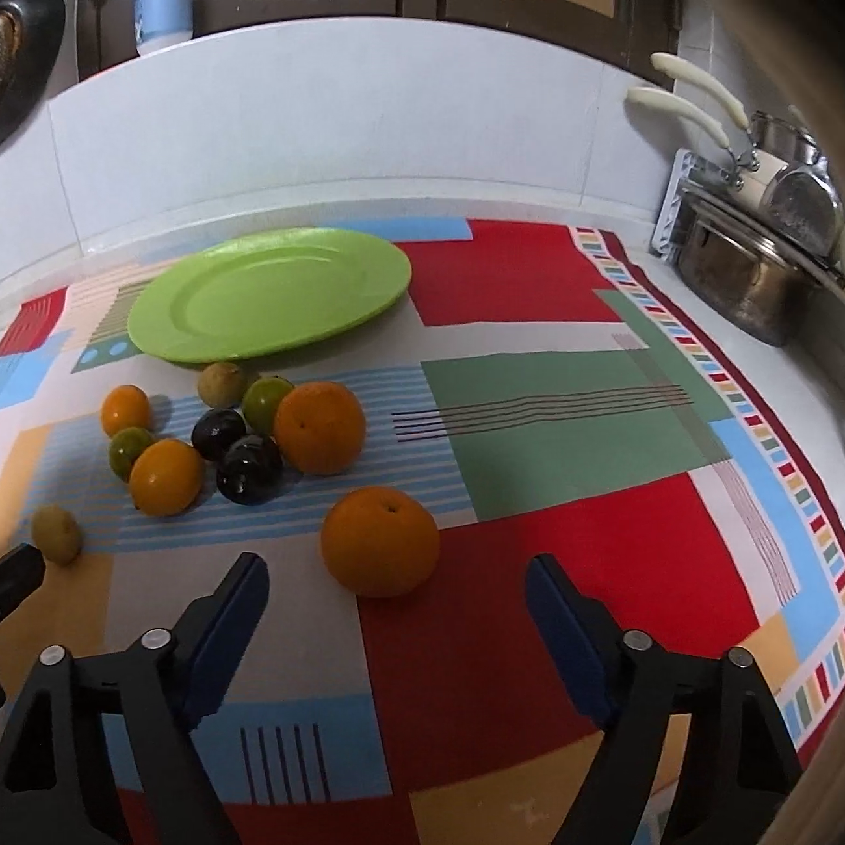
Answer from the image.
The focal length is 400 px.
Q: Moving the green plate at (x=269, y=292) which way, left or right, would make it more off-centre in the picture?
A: Left
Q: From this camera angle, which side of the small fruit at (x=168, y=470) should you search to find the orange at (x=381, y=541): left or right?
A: Right
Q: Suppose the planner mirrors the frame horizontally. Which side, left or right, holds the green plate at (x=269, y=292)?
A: Right
